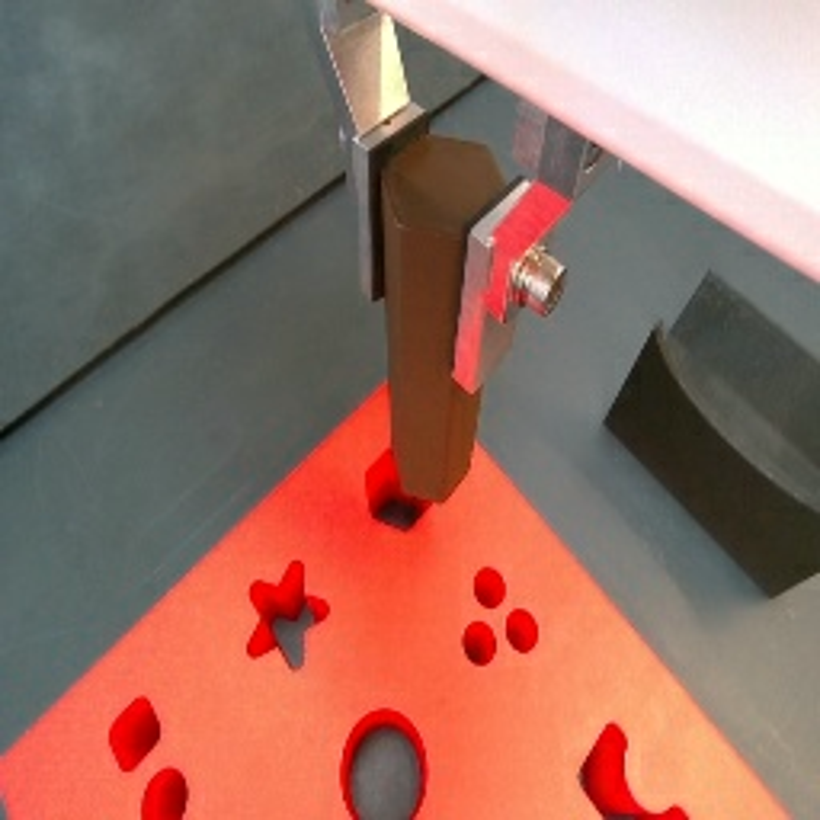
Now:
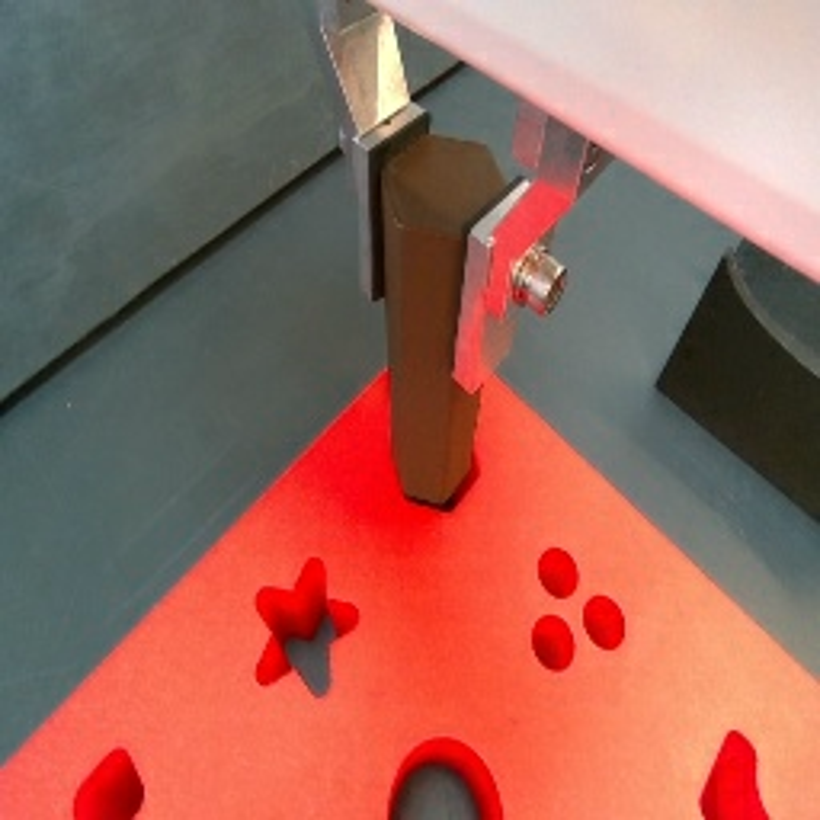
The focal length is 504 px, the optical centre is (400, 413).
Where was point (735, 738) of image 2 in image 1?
[612, 728]
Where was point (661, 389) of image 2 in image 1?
[607, 425]
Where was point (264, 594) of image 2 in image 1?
[255, 586]
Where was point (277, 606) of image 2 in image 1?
[265, 597]
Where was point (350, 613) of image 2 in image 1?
[323, 607]
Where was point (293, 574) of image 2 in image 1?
[279, 572]
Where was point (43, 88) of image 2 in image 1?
[83, 129]
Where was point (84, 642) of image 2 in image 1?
[112, 607]
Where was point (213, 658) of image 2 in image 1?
[214, 633]
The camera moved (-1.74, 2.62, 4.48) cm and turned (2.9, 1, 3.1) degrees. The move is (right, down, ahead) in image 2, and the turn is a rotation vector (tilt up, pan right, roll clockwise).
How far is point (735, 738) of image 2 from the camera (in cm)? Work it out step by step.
In image 1: (612, 728)
Lens distortion: small, but non-square pixels can throw off triangulation
Depth by eye ≈ 16.6 cm
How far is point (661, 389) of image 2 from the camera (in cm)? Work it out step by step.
In image 1: (607, 425)
Lens distortion: small
With the camera's turn undone = (607, 425) rotated by (-2.9, -1, -3.1) degrees = (598, 439)
Parallax in x = 598 - 661 = -63 px
Pixels from centre = 598 - 400 = 198 px
Depth = (focal length * move right - pixels from centre * move ahead) / parallax = (504 * (-1.74) - 198 * 4.48) / (-63) = (-876.96 - 887.04) / (-63) = -1764 / (-63) = 28.0 cm
